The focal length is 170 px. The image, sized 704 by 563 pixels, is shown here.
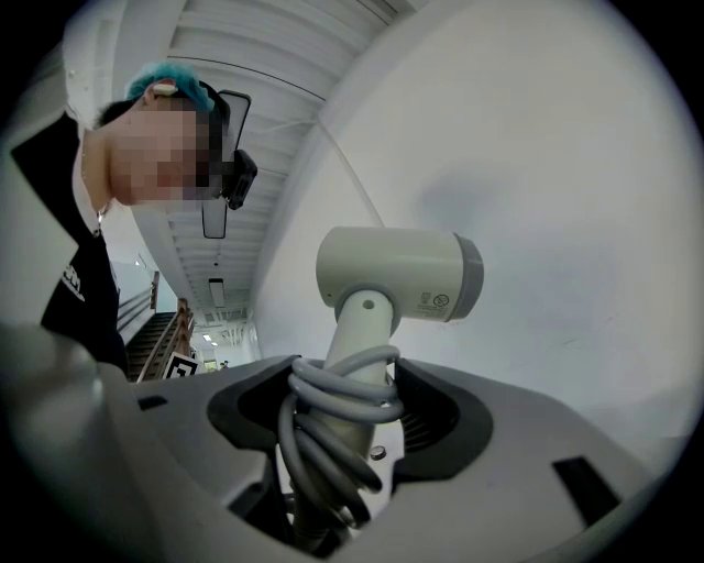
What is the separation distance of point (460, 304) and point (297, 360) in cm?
12.5

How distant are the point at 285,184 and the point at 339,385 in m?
1.76

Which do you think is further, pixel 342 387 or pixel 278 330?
pixel 278 330

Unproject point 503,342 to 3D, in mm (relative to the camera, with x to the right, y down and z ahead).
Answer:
(352, 149, 296)

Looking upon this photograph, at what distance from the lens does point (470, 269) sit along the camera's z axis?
111 millimetres

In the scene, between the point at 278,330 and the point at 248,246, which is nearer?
the point at 278,330

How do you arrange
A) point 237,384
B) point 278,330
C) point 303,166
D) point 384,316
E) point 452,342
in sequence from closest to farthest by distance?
point 237,384 → point 384,316 → point 452,342 → point 303,166 → point 278,330

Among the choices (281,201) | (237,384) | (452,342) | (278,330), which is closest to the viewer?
(237,384)

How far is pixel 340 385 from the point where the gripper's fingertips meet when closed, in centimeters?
3.1

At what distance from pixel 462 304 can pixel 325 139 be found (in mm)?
1177

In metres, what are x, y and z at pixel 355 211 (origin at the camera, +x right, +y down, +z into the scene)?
(0.013, -0.283, 0.667)

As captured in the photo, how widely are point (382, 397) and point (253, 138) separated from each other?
64.16 inches

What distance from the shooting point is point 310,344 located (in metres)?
1.06

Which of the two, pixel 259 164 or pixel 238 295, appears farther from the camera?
pixel 238 295

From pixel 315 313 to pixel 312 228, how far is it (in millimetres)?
519

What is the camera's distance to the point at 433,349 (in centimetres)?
43.7

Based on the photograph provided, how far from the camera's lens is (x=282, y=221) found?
1.43m

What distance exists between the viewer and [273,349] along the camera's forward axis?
6.525 ft

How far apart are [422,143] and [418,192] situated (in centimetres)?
17.3

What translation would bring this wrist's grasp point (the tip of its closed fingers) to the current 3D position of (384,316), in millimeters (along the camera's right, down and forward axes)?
(28, -28, 3)

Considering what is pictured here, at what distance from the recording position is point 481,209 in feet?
1.07

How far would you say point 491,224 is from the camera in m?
0.32

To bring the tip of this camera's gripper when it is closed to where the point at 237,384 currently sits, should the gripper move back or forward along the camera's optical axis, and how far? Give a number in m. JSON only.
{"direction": "back", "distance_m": 0.047}

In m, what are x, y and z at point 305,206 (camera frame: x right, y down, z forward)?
(-0.322, -0.494, 1.049)

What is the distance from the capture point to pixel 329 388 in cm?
7.6

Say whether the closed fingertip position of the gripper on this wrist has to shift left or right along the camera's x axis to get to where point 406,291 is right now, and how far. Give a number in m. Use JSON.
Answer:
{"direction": "right", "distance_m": 0.046}

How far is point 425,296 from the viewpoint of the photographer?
0.12m
